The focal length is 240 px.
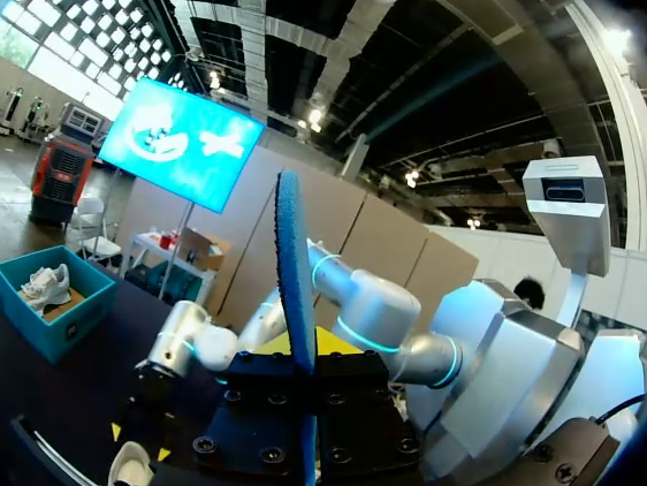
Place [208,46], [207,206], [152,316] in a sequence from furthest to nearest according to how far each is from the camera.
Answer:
1. [208,46]
2. [207,206]
3. [152,316]

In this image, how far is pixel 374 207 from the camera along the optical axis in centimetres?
225.0

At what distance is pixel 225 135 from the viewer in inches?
53.18

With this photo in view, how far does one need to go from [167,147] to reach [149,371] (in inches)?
54.93

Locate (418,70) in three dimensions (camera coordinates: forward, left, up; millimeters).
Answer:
(3833, -2033, 3514)

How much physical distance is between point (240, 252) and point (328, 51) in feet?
14.427

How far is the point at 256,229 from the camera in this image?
2.178 metres

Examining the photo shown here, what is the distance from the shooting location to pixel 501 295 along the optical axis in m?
0.404

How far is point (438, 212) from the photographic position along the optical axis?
27.435ft

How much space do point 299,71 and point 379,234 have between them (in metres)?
5.624

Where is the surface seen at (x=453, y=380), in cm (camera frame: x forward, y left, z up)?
(41.4, -28.5, -30.0)

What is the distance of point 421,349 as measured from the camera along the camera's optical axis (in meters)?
0.397

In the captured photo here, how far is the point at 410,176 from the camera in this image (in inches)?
315.23

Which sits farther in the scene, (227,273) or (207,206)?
(227,273)

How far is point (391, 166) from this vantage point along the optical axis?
26.633 ft

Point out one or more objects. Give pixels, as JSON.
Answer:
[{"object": "insole", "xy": [294, 286]}]

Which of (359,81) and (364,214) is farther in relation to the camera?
(359,81)

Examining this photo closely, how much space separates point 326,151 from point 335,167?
26.95 inches
